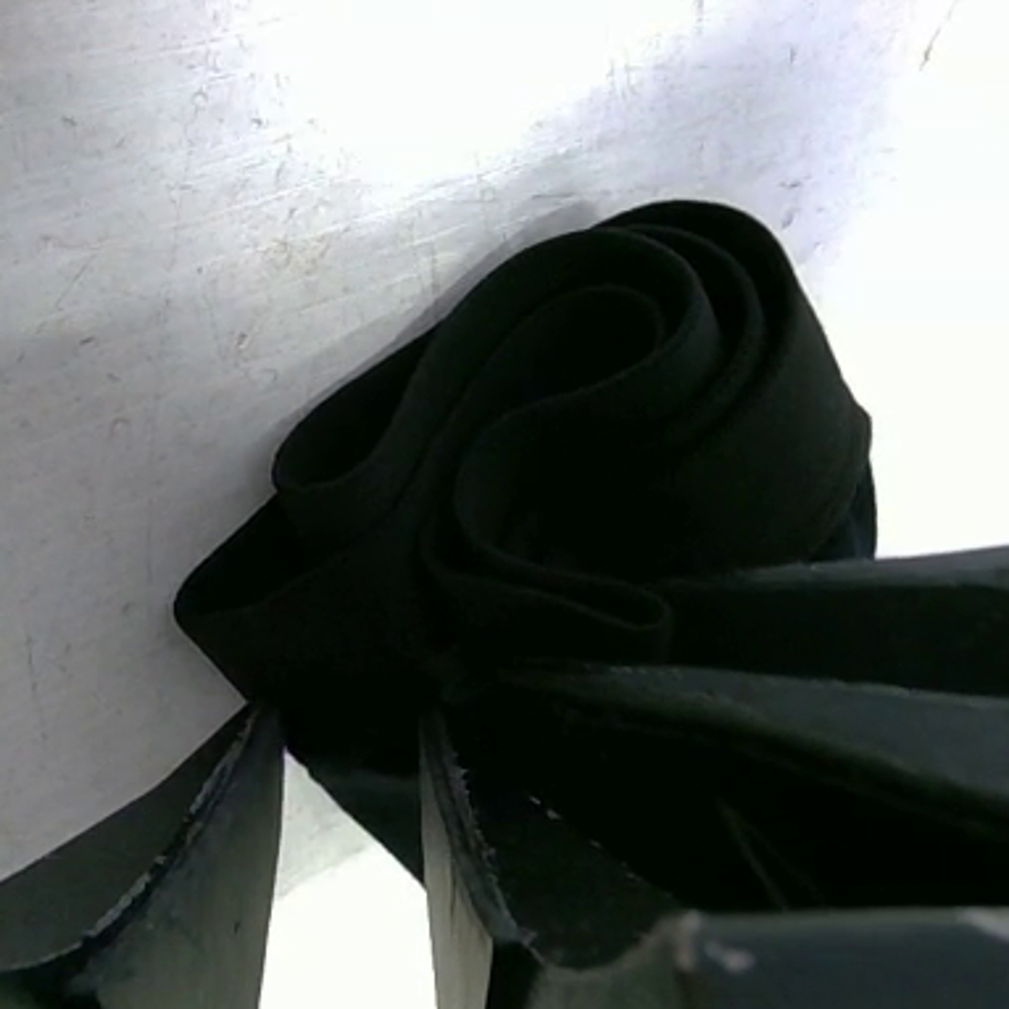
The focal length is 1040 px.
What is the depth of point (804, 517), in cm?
14.1
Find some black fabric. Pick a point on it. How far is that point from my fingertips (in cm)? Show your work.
Where the fingertips would meet: pixel (352, 721), depth ≈ 14.9 cm
Black fabric: pixel (630, 420), depth ≈ 12.8 cm
Ahead = object depth - fingertip depth = 12.8 - 14.9 = -2.1 cm
Right of the fingertips ≈ 3.5 cm
Down from the fingertips ≈ -4.0 cm
Straight-line distance = √(ahead² + right² + down²) = √((-2.1)² + 3.5² + (-4.0)²) = 5.7 cm
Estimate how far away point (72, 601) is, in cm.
12.5
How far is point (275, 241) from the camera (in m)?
0.119
